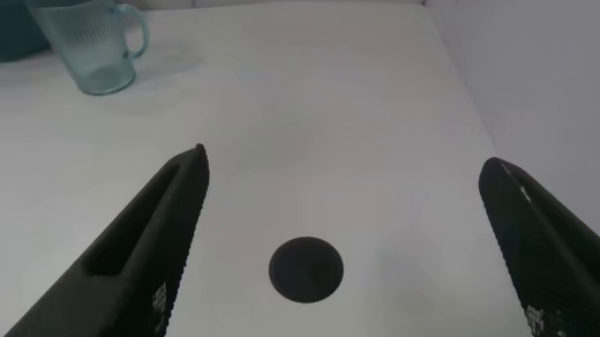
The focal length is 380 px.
1. Is the point at (425, 98) nearer the camera than the point at (562, 155), or is it the reverse?
point at (562, 155)
2. Work out which of the point at (210, 73) and the point at (91, 43) is closer to the camera.
point at (91, 43)
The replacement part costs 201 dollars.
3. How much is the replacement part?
201 dollars
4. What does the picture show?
A black round object lies on a white surface between two dark gripper fingers, with a translucent light-blue mug and part of a dark teal object at the upper left.
5. Depth of the point at (475, 84) from the viewer in inches? Just the number.
17.9
6. How far from the camera would you say the point at (395, 99) is in inches? Just the number.
18.1
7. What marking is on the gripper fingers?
They have small black-and-white patterned markings near the bottom of the photo.
